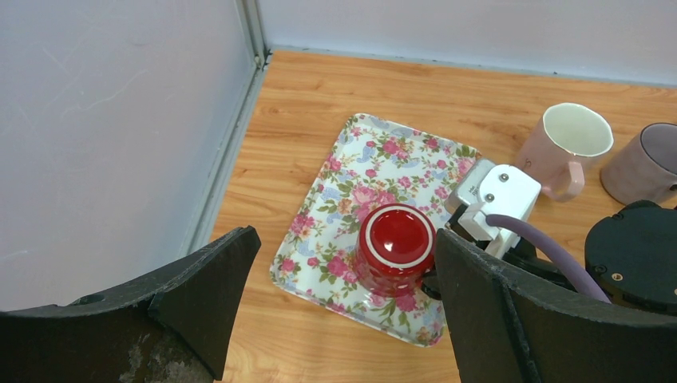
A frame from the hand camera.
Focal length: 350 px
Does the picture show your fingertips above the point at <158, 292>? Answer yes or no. Yes
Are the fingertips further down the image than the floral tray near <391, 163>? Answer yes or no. Yes
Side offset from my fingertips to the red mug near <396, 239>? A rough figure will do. 5 centimeters right
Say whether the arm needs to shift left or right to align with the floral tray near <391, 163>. Right
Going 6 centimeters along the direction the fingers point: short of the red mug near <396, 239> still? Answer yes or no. Yes
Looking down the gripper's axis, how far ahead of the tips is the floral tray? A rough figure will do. 27 centimeters
